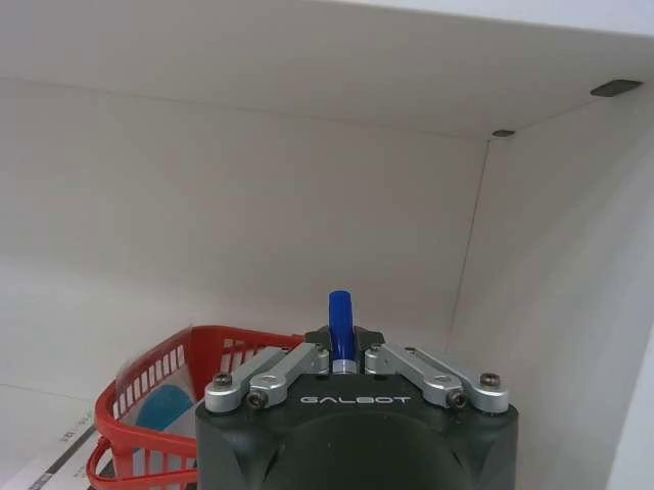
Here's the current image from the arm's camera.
1. Tell me if the spot at [170, 405] is beyond 14 cm from the camera.
[A] Yes
[B] No
[A]
2. distance from the spot at [188, 94] to the spot at [494, 195]?
[A] 42 cm
[B] 27 cm
[B]
3. In this picture, how far from the camera is the spot at [629, 52]?
[A] 48 cm
[B] 14 cm
[C] 21 cm
[D] 32 cm
[B]
